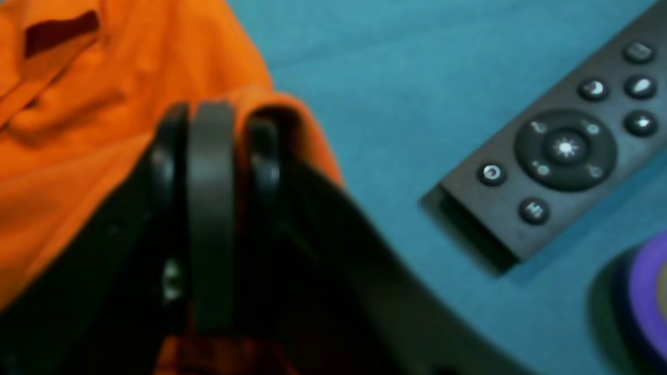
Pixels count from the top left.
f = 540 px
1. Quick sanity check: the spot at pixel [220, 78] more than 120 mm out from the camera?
yes
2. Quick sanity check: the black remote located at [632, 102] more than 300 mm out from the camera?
no
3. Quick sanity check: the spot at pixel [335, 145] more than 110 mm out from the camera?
yes
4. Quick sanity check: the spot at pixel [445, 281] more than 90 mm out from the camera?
yes
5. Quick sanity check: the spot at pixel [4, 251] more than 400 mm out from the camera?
no
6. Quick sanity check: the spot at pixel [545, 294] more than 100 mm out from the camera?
yes
